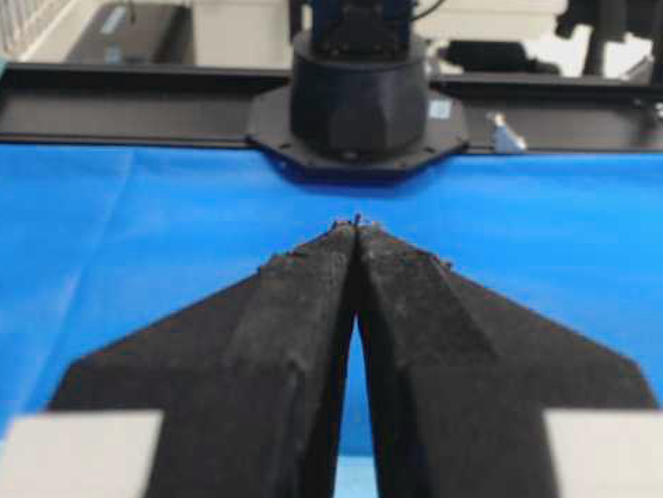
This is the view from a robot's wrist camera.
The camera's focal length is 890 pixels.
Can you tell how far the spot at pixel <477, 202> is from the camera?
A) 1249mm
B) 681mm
B)
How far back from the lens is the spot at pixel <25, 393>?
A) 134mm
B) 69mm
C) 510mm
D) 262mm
C)
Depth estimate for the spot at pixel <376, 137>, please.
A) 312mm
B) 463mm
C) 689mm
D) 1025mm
C)
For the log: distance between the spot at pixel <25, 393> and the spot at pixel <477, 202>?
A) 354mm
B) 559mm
A)
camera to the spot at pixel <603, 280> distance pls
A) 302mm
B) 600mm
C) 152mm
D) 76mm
B)
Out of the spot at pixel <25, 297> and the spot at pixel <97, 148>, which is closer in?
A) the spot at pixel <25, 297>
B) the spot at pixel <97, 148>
A)
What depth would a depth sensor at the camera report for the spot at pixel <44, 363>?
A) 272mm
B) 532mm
B)
